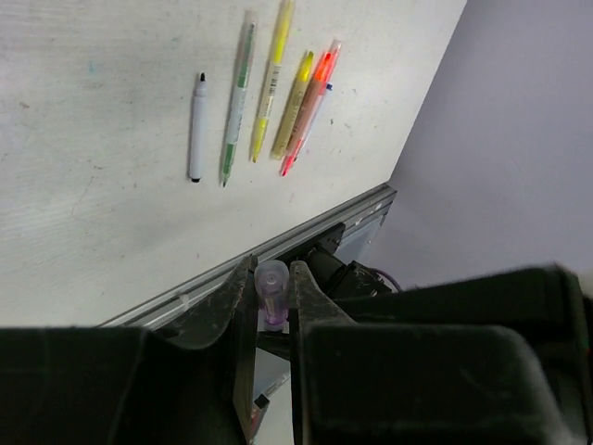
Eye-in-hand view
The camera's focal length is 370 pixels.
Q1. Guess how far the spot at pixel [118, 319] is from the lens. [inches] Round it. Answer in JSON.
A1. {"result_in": 13}

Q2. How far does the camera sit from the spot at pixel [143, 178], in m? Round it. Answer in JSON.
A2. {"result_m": 0.27}

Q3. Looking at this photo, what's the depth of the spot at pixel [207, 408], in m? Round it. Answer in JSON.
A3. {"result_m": 0.06}

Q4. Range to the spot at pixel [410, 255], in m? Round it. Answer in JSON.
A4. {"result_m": 0.80}

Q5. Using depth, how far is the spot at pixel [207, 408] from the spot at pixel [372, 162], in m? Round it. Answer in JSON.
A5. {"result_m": 0.57}

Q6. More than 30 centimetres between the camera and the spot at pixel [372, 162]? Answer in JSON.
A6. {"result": true}

